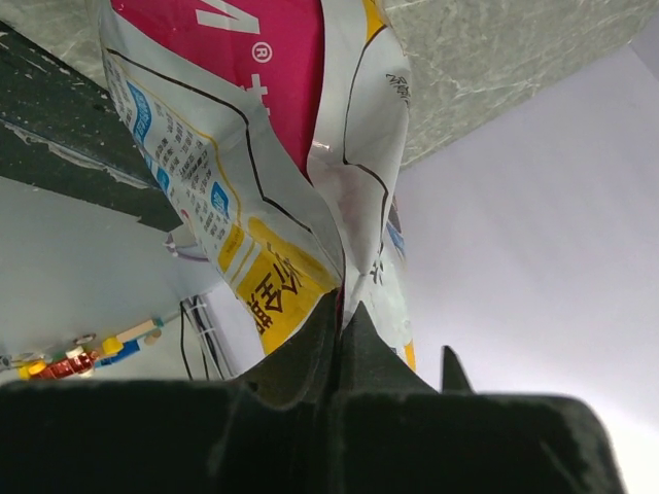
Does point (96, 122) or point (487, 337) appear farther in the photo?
point (487, 337)

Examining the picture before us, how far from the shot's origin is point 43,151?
385 millimetres

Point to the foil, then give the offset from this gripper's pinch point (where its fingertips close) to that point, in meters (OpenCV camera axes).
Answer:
[342, 314], offset (-0.003, 0.000, -0.029)

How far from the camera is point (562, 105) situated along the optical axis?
0.823m

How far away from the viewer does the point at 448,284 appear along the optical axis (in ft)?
2.739

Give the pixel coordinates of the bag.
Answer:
[239,154]

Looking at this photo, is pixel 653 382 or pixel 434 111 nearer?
pixel 434 111

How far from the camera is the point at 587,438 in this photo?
31 millimetres

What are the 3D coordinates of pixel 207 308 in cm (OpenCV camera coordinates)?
(-25.2, 12.8, 95.1)

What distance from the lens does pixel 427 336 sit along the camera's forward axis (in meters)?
0.832

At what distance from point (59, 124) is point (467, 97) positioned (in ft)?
1.803

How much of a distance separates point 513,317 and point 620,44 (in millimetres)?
538

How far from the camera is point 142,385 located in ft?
0.116

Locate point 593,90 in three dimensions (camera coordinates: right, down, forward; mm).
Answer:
(508, -302, 812)

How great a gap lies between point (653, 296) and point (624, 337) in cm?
8.8

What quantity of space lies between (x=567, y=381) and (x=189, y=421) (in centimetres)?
87.8

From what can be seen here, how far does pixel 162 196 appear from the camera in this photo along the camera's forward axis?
528 mm

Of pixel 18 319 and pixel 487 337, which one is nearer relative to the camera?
pixel 18 319

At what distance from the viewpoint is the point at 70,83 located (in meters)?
0.342
